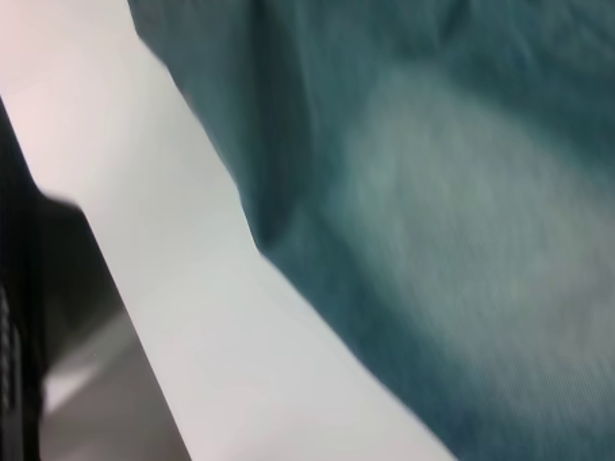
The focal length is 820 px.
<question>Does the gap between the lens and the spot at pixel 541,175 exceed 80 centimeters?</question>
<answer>Nope</answer>
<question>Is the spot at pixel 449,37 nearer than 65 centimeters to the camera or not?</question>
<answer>Yep</answer>
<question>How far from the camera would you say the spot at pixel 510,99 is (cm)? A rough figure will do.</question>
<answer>The spot at pixel 510,99 has a depth from the camera of 35 centimeters.</answer>
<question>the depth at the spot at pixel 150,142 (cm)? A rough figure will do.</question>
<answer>The camera is separated from the spot at pixel 150,142 by 50 centimeters.</answer>
